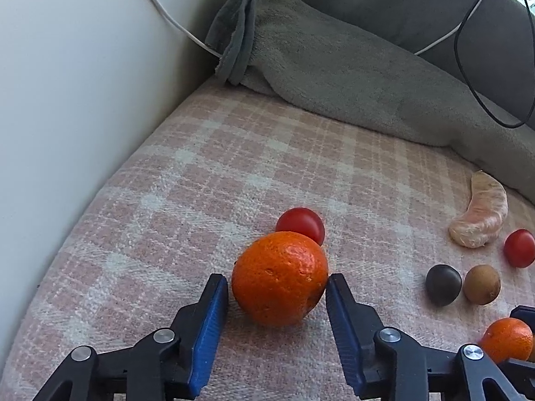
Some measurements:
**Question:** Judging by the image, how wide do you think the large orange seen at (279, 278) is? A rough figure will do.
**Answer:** 4 centimetres

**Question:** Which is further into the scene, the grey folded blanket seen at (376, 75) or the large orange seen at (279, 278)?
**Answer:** My answer is the grey folded blanket.

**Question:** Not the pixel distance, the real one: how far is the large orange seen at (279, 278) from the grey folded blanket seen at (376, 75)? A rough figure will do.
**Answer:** Close to 22 centimetres.

